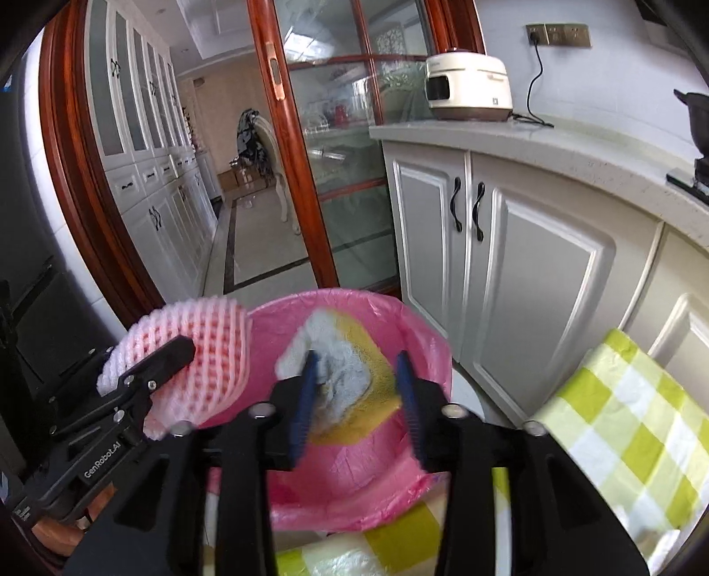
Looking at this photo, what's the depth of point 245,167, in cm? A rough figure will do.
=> 442 cm
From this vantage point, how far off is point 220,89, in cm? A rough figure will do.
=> 336 cm
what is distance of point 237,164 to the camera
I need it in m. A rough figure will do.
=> 4.33 m
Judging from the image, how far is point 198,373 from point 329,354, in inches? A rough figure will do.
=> 3 in
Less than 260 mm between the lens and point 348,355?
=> Yes
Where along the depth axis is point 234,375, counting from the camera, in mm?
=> 158 mm
